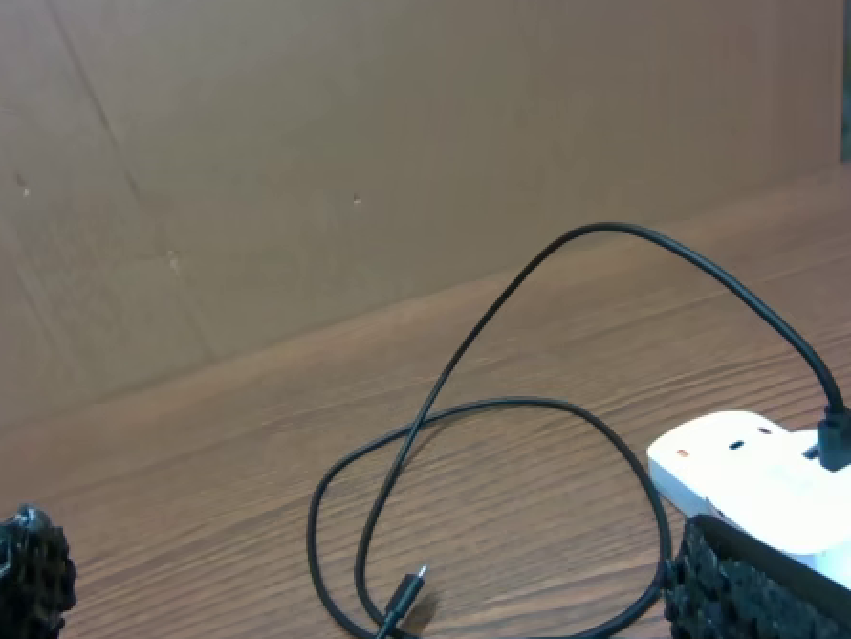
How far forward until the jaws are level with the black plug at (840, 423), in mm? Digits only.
123
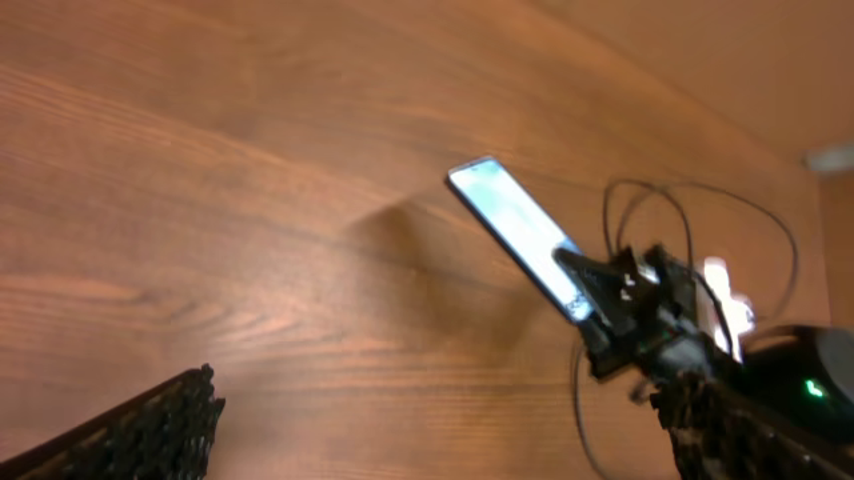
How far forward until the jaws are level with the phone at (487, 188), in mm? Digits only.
288
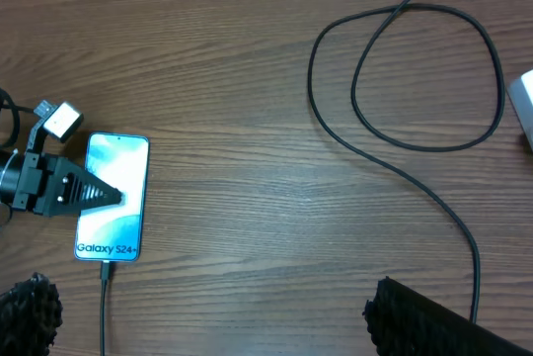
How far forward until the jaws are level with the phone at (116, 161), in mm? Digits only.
313
